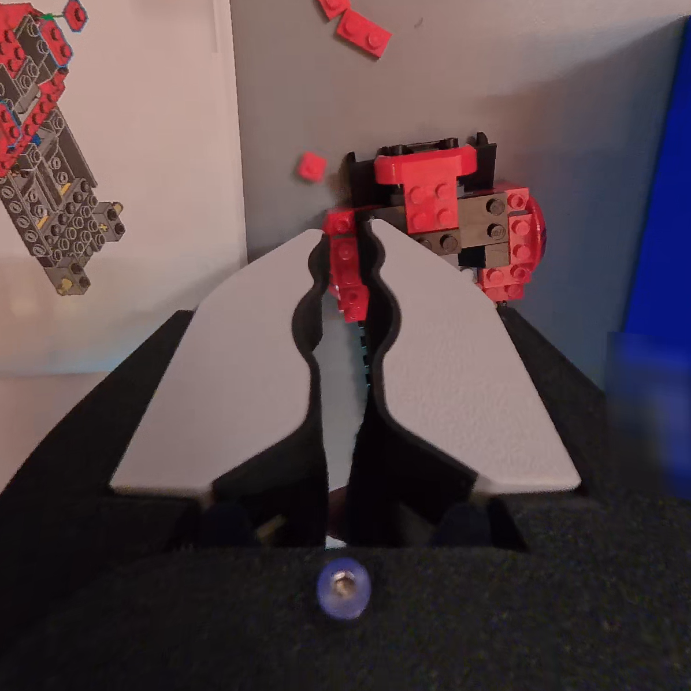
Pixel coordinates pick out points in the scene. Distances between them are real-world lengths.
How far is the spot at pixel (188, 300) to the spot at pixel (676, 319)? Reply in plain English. The distance separating the spot at pixel (188, 300) and the spot at pixel (676, 319) is roughly 159 millimeters.
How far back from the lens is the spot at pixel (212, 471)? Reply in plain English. The spot at pixel (212, 471) appears at a camera distance of 69 millimeters.
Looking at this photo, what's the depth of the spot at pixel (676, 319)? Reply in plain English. From the viewpoint of this photo, the spot at pixel (676, 319) is 147 millimeters away.
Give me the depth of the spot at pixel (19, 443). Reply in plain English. Looking through the camera, the spot at pixel (19, 443) is about 201 millimeters away.
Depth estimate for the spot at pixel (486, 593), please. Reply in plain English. The camera's distance to the spot at pixel (486, 593) comes out to 54 millimeters.
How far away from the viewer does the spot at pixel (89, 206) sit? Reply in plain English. The spot at pixel (89, 206) appears at a camera distance of 145 millimeters.
